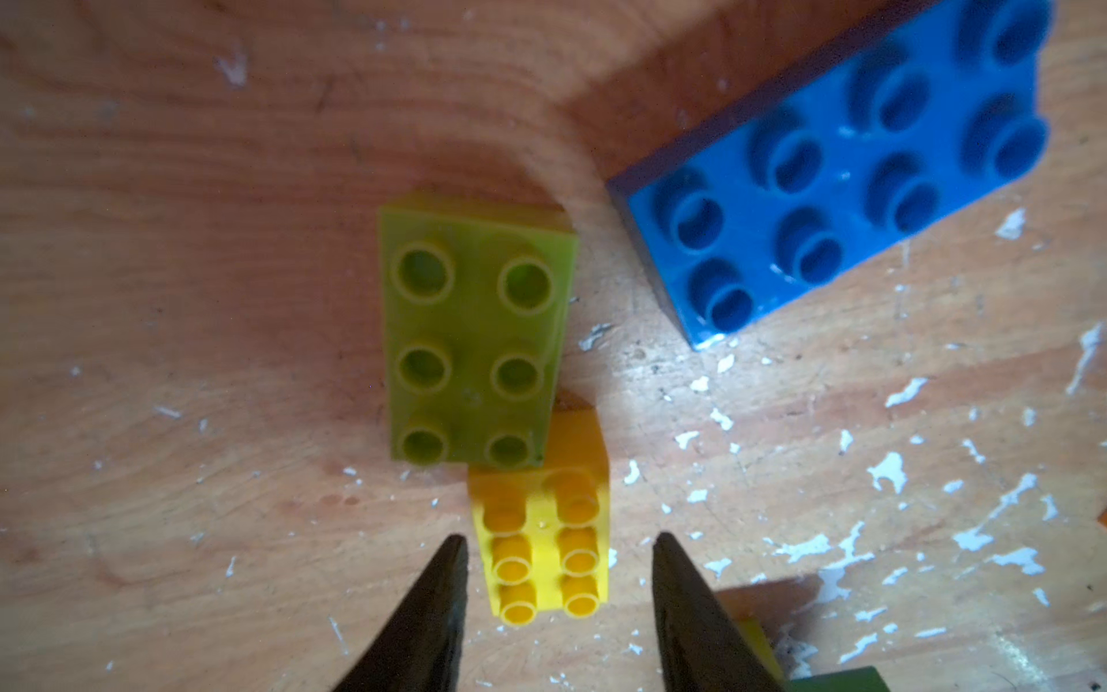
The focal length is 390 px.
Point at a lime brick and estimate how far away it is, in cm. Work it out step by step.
Pixel: (474, 260)
Edges: (384, 324), (561, 346)
Apparent size = sqrt((561 - 384)**2 + (346 - 324)**2) = 178 px
Actual size ~ 3.1 cm
Distance = focal length * actual size / apparent size = 390 * 3.1 / 178 = 6.8 cm
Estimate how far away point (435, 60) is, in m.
0.067
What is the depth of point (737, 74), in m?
0.073
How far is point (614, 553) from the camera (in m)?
0.127
